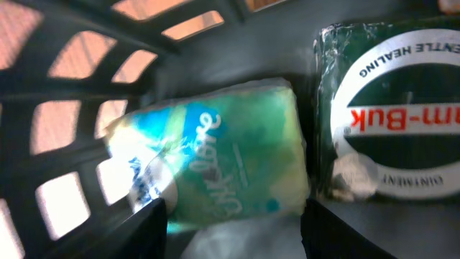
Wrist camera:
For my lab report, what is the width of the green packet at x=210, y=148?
5.0 cm.
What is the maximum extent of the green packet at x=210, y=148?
7.0 cm.
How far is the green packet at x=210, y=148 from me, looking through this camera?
8.8 cm.
